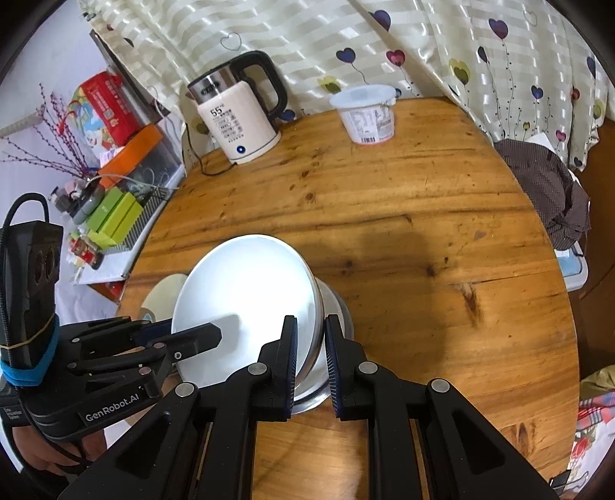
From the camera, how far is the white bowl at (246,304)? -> Approximately 0.174 m
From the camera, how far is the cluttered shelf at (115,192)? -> Approximately 0.508 m
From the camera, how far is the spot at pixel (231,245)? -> Approximately 0.162 m
